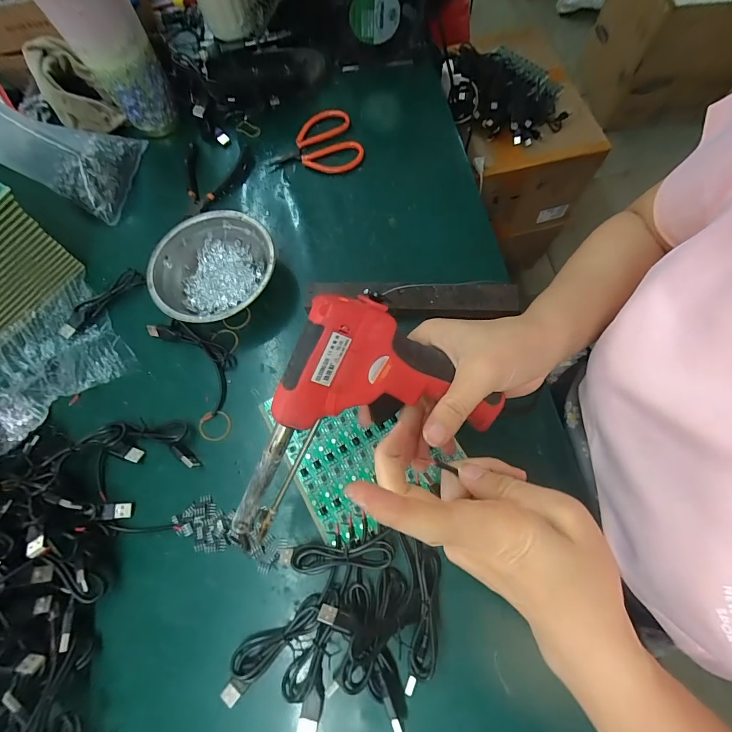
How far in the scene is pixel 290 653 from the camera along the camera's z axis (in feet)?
0.946

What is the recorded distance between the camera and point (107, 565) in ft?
1.033

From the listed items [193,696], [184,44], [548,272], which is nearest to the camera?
[193,696]

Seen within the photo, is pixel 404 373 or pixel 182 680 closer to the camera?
pixel 404 373

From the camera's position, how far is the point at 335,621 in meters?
0.277

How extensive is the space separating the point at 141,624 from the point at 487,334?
1.169 ft

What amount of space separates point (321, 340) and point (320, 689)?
26.7 cm

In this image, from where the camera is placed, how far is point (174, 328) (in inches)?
15.00

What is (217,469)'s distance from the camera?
1.128ft

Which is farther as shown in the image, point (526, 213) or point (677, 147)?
point (677, 147)

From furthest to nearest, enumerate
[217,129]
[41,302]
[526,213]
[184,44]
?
[526,213]
[184,44]
[217,129]
[41,302]

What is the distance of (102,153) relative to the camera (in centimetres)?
42.8

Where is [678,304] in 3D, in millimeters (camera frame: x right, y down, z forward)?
(180, -36, 215)

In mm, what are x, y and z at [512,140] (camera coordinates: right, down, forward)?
(315, -484, 799)

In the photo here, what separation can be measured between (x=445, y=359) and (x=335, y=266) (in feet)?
0.665

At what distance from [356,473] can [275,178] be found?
35.3 centimetres

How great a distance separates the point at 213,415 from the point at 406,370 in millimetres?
218

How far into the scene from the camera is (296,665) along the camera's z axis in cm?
28.6

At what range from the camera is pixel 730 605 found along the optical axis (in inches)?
7.07

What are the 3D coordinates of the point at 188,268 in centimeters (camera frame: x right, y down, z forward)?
(-19.4, -10.6, 40.6)

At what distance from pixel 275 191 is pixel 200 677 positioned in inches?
18.62

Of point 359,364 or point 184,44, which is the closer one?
point 359,364

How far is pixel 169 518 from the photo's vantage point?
1.087 feet
